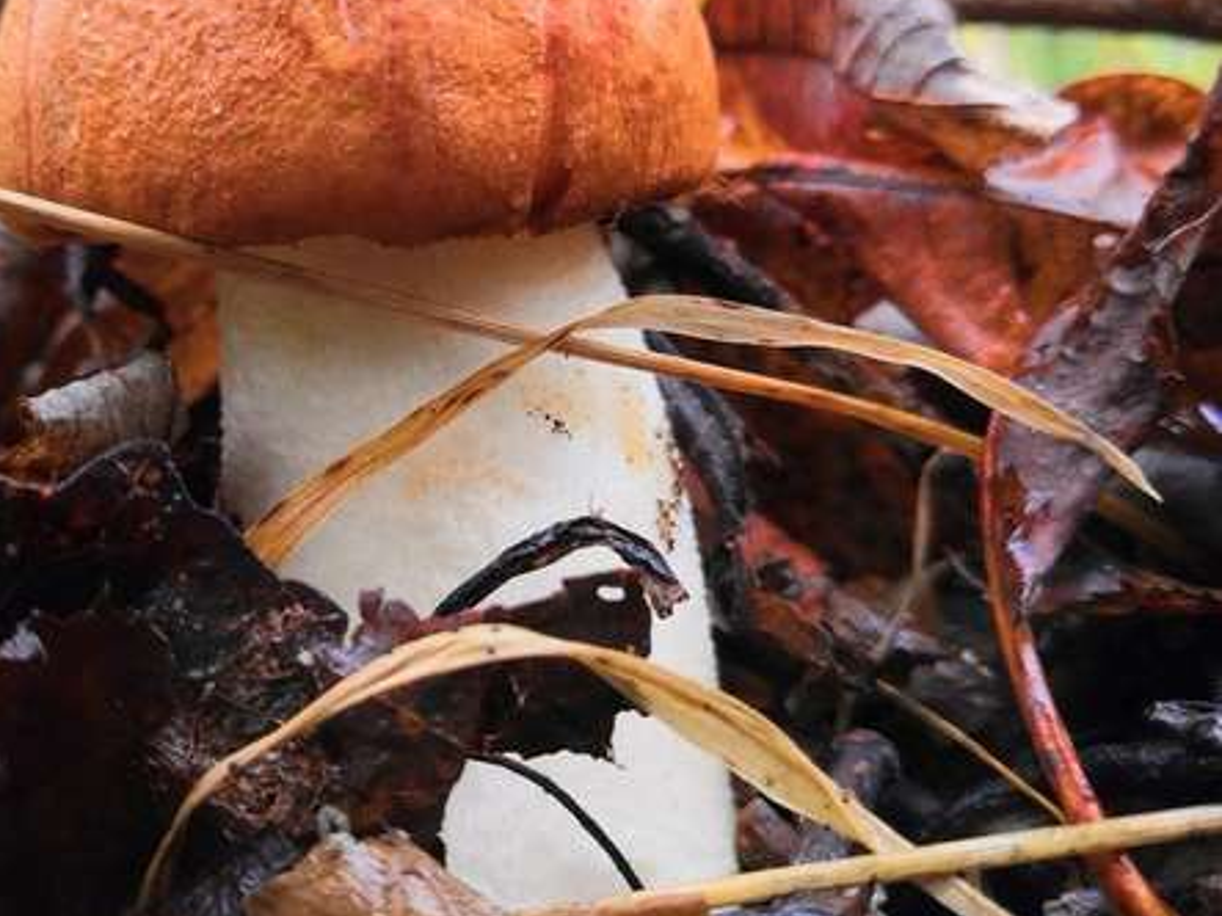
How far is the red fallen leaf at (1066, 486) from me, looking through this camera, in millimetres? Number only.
242
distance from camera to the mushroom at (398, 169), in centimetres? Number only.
23.4
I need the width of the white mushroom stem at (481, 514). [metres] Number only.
0.036
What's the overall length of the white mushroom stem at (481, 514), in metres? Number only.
0.069
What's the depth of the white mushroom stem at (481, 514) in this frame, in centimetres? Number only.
25.6
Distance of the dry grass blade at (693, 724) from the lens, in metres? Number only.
0.214
